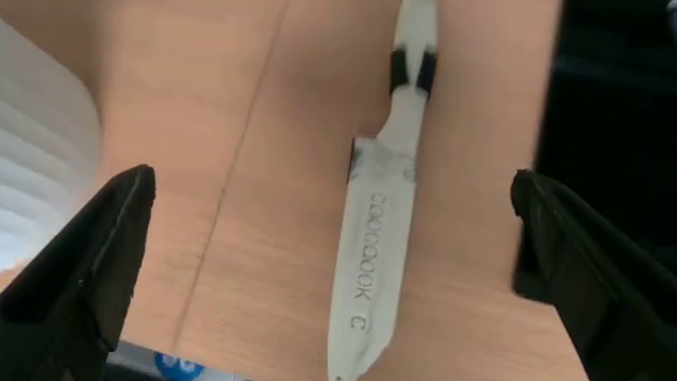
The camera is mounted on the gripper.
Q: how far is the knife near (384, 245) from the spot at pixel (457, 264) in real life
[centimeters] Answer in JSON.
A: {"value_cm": 5.3}
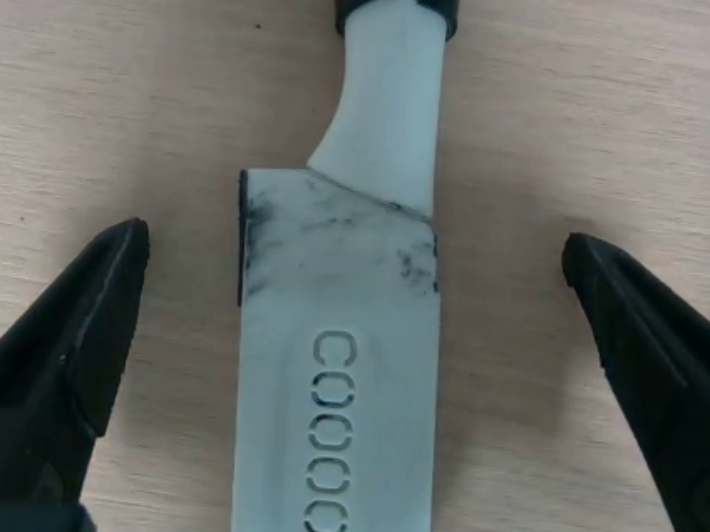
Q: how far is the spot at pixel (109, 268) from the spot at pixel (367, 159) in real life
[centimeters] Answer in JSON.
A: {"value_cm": 5.8}
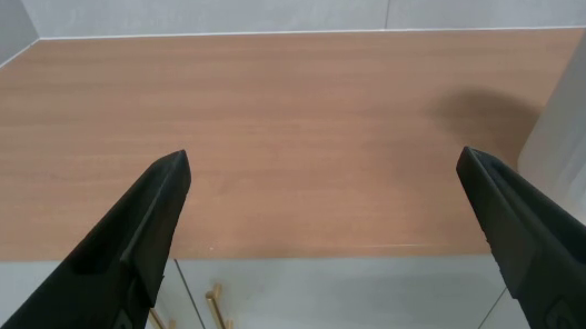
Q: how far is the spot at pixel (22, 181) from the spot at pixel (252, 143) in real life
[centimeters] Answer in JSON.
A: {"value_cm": 28.0}
